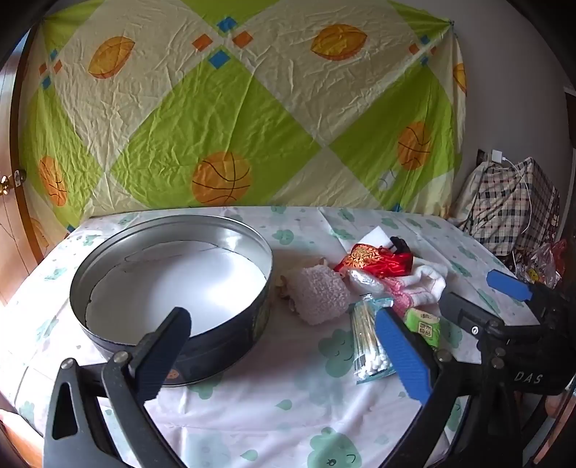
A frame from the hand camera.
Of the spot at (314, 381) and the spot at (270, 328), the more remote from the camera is the spot at (270, 328).
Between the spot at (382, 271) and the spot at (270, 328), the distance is 0.169 m.
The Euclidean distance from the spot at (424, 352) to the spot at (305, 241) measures 0.370 m.
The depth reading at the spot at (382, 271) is 0.285 m.
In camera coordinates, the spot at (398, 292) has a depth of 0.254 m.
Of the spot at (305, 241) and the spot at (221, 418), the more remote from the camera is the spot at (305, 241).
